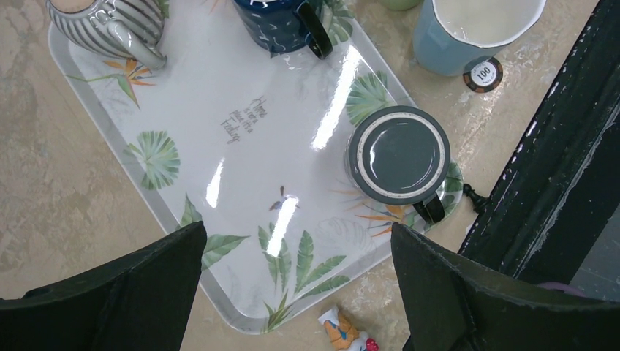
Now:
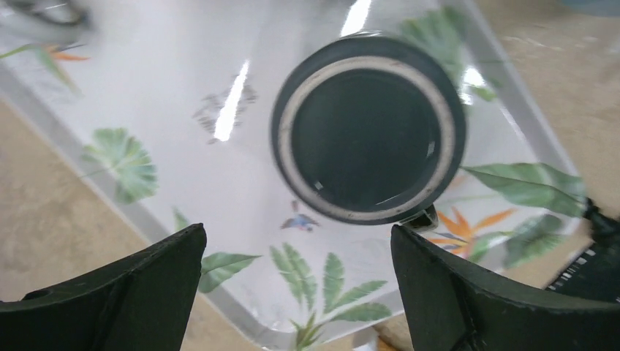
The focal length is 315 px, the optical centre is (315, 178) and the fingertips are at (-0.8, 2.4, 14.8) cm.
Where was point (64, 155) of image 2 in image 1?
[110, 148]
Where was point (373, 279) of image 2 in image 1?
[336, 255]
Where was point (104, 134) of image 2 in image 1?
[147, 135]
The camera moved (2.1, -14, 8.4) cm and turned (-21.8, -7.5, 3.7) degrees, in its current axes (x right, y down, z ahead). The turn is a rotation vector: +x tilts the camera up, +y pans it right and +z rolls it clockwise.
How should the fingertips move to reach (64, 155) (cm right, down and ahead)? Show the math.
Same point in image 1: (110, 148)
Lens distortion: small
With the camera's turn undone = (110, 148) rotated by (21.8, 7.5, -3.7) degrees = (142, 37)
Parallax in y = 37 - 155 = -118 px
Pixels from centre = 37 - 178 = -141 px
Depth = (focal length * move down - pixels from centre * move ahead) / parallax = (315 * (-14) - (-141) * 8.4) / (-118) = (-4410 - (-1184.4)) / (-118) = -3225.6 / (-118) = 27.3 cm
Right of the camera ~ -22.0 cm
Down from the camera ~ -2.0 cm
From the fingertips = (right, down, depth) - fingertips = (-22.0, -2.0, 27.3) - (-0.8, 2.4, 14.8) = (-21.2, -4.4, 12.5) cm
Between the fingers? no
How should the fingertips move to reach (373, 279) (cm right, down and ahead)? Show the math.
Same point in image 1: (336, 255)
Lens distortion: small
With the camera's turn undone = (336, 255) rotated by (21.8, 7.5, -3.7) degrees = (379, 131)
Parallax in y = 131 - 279 = -148 px
Pixels from centre = 131 - 178 = -47 px
Depth = (focal length * move down - pixels from centre * move ahead) / parallax = (315 * (-14) - (-47) * 8.4) / (-148) = (-4410 - (-394.8)) / (-148) = -4015.2 / (-148) = 27.1 cm
Right of the camera = (x - centre x) * depth / focal length = (373 - 315) * 27.1 / 315 = 5.0 cm
Down from the camera = (y - centre y) * depth / focal length = (279 - 178) * 27.1 / 315 = 8.7 cm
From the fingertips = (right, down, depth) - fingertips = (5.0, 8.7, 27.1) - (-0.8, 2.4, 14.8) = (5.8, 6.3, 12.3) cm
Between the fingers? no
